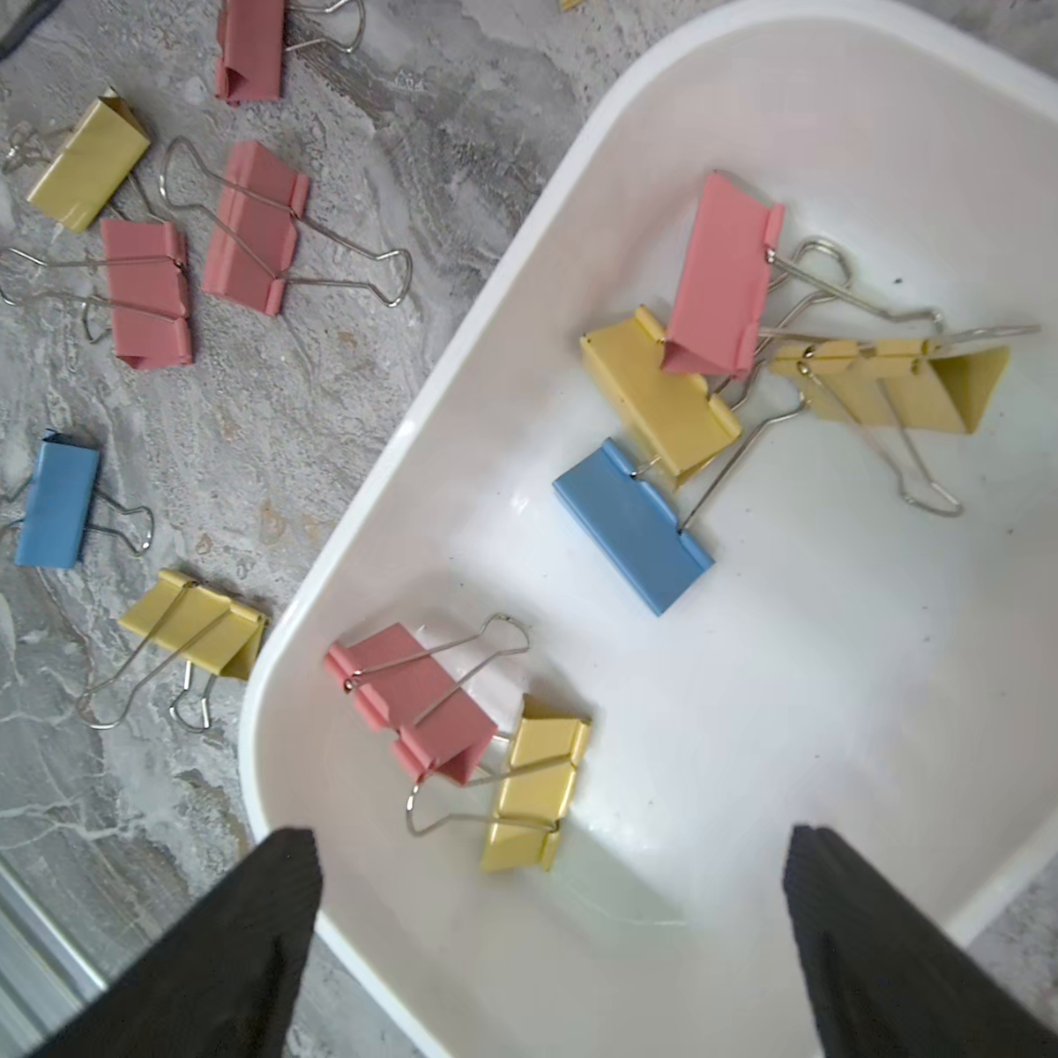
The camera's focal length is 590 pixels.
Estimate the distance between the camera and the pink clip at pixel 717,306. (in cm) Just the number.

16.6

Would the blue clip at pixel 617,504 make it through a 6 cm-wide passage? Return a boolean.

True

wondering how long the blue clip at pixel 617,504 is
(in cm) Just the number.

5.0

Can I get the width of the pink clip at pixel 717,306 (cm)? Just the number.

2.6

